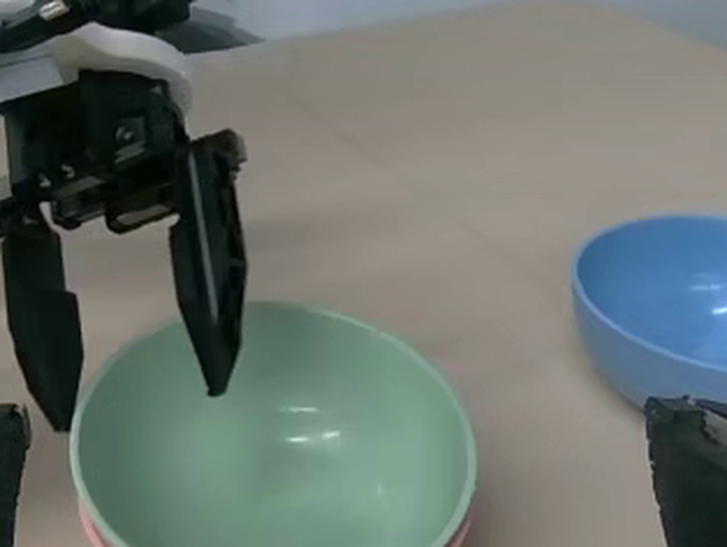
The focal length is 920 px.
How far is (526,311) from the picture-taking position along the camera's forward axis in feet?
1.56

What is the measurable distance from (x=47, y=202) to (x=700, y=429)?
259 millimetres

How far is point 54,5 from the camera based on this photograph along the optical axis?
24.2cm

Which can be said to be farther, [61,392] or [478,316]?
[478,316]

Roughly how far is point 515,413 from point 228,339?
17.3 cm

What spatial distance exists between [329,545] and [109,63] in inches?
7.29

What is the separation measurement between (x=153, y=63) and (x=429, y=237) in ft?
0.91

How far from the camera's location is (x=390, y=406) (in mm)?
339

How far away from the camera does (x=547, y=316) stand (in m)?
0.47

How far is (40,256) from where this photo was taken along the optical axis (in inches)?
12.22

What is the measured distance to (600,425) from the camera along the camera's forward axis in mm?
404

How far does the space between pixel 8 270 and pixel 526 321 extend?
0.27 m

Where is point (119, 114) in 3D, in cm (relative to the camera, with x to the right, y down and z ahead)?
(-7.8, -5.1, 28.2)

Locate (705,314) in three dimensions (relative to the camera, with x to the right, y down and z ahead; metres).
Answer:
(0.161, 0.020, 0.449)

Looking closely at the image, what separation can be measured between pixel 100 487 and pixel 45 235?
93 millimetres

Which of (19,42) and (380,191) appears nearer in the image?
(19,42)

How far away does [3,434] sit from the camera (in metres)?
0.09

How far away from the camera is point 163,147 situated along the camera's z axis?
28.3 cm

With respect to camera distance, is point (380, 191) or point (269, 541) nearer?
point (269, 541)

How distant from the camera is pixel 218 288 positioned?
277mm

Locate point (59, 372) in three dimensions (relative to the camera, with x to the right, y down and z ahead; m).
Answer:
(-0.106, 0.034, 0.303)
